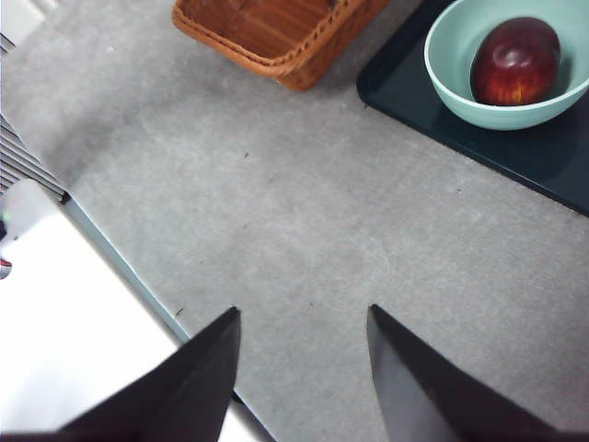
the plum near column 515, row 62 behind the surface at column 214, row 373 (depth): 7 in
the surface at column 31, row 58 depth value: 24 in
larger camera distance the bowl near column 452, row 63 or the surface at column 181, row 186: the surface at column 181, row 186
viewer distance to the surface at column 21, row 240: 18 in
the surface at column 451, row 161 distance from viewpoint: 13 in
